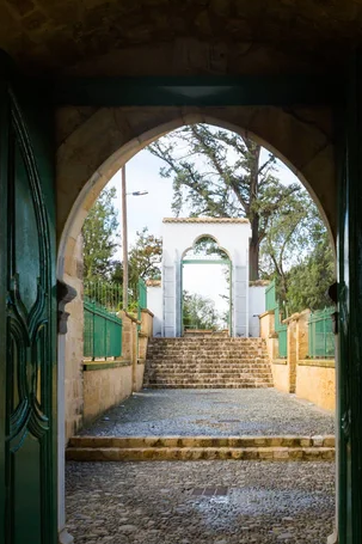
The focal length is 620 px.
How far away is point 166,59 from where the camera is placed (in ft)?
12.5

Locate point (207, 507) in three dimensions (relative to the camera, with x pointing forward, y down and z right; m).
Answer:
(5.35, 2.05, 0.23)

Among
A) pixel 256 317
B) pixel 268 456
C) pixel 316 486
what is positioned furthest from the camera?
pixel 256 317

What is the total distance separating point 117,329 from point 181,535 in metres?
8.10

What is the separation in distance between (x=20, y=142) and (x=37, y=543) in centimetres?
220

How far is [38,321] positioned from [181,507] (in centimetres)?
268

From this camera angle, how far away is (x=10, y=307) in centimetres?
317

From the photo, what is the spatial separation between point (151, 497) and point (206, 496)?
510 millimetres

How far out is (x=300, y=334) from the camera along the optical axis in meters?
13.5

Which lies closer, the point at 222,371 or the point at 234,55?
the point at 234,55

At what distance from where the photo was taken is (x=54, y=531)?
3614 millimetres

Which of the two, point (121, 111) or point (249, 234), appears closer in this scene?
point (121, 111)

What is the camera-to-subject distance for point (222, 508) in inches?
209

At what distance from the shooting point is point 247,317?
22.3 meters

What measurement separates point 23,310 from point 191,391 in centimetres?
1274

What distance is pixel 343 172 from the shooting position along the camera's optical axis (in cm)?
348

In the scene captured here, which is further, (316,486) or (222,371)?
(222,371)

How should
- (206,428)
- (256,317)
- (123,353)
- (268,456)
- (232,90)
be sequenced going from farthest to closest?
(256,317) > (123,353) > (206,428) > (268,456) > (232,90)

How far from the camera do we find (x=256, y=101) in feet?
12.0

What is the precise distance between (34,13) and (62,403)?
7.59ft

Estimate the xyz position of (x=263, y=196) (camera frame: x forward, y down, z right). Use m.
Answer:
(23.98, -2.89, 3.17)

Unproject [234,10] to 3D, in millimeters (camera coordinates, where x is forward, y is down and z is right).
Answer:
(3402, -1416, 291)

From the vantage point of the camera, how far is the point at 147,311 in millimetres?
19349
